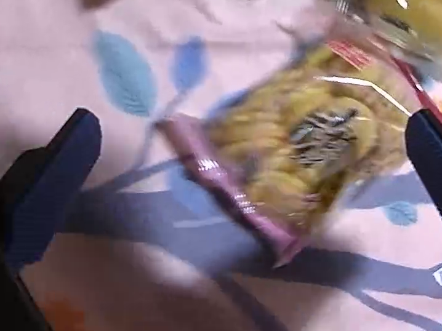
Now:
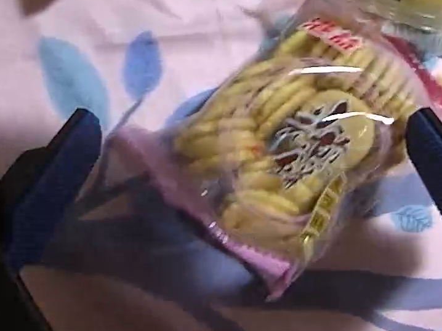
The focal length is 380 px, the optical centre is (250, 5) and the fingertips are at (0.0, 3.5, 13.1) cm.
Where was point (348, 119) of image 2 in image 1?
[356, 122]
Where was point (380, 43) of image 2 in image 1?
[389, 64]
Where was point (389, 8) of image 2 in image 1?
[398, 36]
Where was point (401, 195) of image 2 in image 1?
[393, 191]
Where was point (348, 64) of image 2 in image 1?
[361, 78]
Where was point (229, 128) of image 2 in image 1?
[261, 120]
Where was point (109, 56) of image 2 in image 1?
[160, 54]
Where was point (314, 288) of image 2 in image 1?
[314, 263]
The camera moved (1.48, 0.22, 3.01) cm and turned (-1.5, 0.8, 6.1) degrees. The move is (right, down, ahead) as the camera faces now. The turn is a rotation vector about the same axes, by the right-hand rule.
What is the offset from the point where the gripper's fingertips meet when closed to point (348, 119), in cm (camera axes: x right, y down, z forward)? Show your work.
In image 1: (356, 122)
Lens distortion: too large to triangulate
Estimated depth ≈ 11.0 cm
Right of the camera ≈ 3.0 cm
Down from the camera ≈ 3.5 cm
From the fingertips = (right, down, depth) - fingertips = (3.0, 3.5, 11.0) - (0.0, 3.5, 13.1) = (3.0, 0.0, -2.1) cm
Between the fingers? maybe
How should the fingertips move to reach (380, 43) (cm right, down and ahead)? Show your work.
In image 1: (389, 64)
Lens distortion: small
Corrected for the turn = (389, 64) rotated by (1.5, -0.8, -6.1) degrees = (387, 39)
Parallax in x = 387 - 380 = 7 px, too small to triangulate
Estimated depth ≈ 12.3 cm
Right of the camera ≈ 4.4 cm
Down from the camera ≈ 1.3 cm
From the fingertips = (right, down, depth) - fingertips = (4.4, 1.3, 12.3) - (0.0, 3.5, 13.1) = (4.4, -2.2, -0.8) cm
Between the fingers? no
